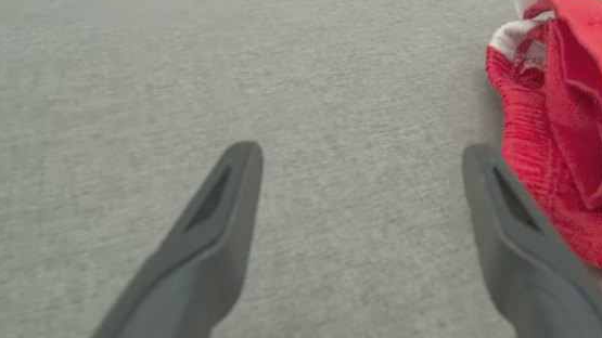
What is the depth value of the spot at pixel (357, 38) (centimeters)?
23.6
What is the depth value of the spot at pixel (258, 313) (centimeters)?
13.7
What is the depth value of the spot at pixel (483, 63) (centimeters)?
22.1
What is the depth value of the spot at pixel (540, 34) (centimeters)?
18.5
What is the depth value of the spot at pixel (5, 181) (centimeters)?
17.0
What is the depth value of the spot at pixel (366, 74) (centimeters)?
21.4
